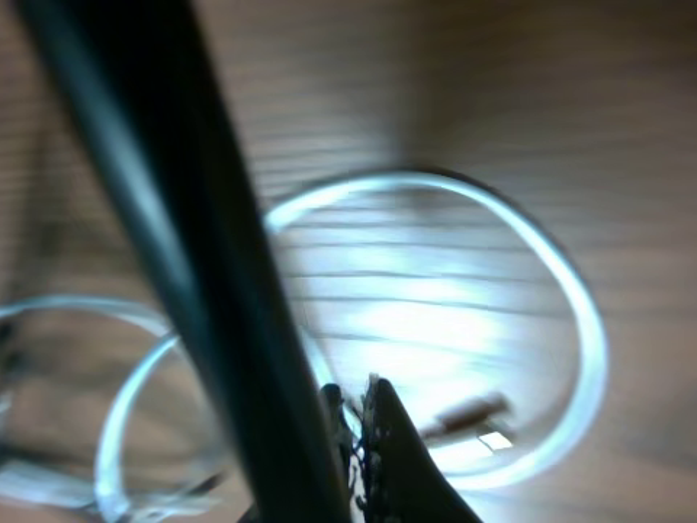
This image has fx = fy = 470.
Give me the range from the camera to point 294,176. Estimated at 130 millimeters.
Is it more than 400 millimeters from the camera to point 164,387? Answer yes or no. no
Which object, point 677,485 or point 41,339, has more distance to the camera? Point 41,339 is the more distant one.
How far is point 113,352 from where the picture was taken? Looks like 174 millimeters.
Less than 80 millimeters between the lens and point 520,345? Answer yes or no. no
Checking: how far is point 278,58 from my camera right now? 118 millimeters, roughly.
